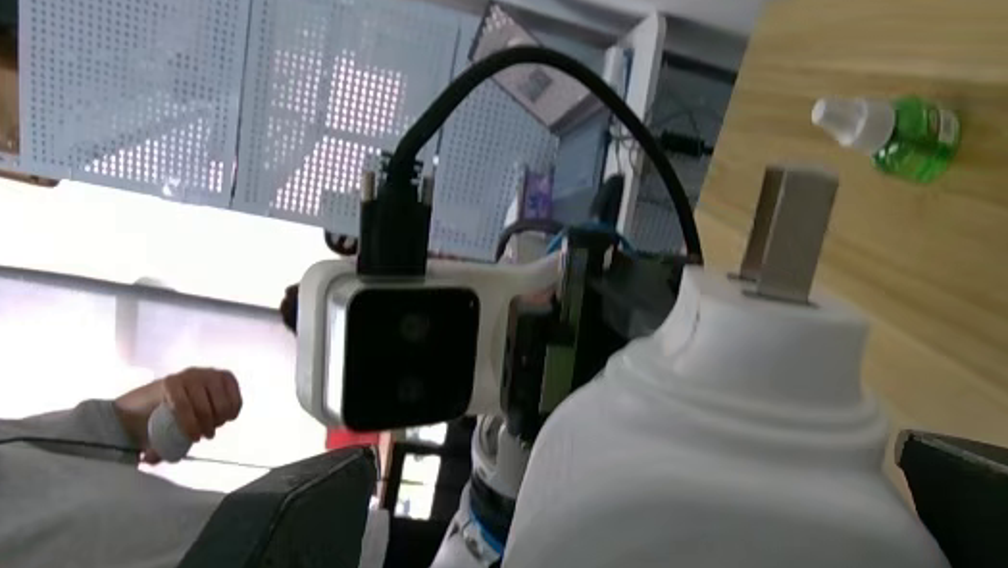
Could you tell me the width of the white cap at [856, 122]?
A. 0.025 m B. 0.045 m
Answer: A
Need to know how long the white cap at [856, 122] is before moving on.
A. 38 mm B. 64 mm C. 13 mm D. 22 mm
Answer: A
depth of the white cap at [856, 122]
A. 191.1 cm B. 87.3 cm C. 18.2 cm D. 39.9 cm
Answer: D
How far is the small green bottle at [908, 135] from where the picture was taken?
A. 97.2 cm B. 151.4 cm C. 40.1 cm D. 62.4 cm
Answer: C
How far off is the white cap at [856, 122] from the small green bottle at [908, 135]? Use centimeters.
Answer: 2.9 cm
